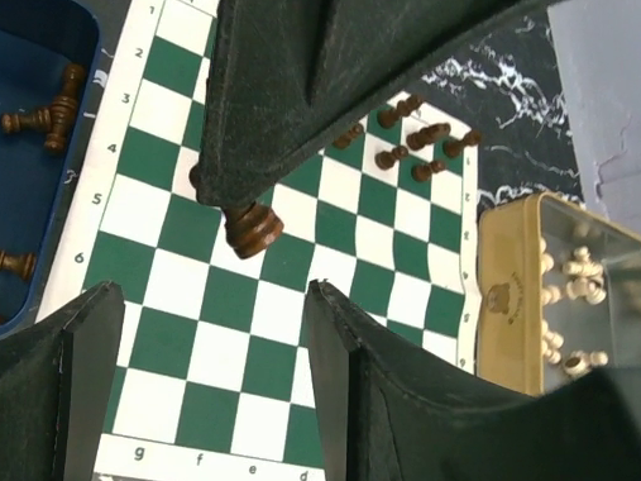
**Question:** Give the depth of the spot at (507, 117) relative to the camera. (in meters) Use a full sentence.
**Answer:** From where the picture was taken, the spot at (507, 117) is about 0.580 meters away.

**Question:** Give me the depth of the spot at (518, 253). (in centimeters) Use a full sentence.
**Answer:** Looking through the camera, the spot at (518, 253) is about 47.0 centimeters away.

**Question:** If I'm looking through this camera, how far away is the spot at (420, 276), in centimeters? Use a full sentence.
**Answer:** In camera coordinates, the spot at (420, 276) has a depth of 45.1 centimeters.

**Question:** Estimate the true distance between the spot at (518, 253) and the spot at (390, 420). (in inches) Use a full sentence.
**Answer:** Measured in 3D, the distance from the spot at (518, 253) to the spot at (390, 420) is 16.8 inches.

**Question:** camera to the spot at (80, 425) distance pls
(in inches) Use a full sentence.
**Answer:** Relative to the camera, the spot at (80, 425) sits at a depth of 4.0 inches.

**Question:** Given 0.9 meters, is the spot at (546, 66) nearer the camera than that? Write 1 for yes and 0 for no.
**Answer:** 1

